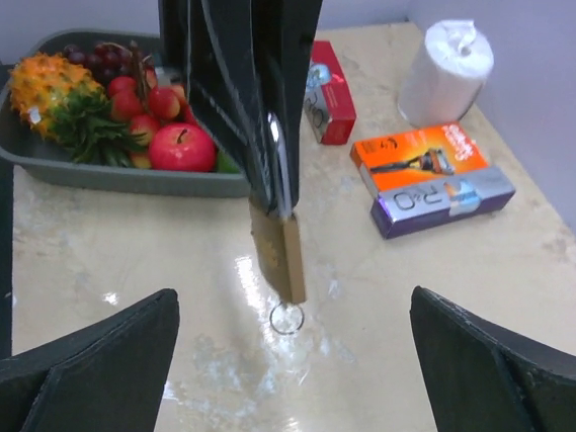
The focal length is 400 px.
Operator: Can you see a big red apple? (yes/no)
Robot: yes
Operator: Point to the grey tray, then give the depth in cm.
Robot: 97,177, 46 centimetres
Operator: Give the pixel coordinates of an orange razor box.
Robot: 421,158
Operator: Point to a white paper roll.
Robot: 445,71
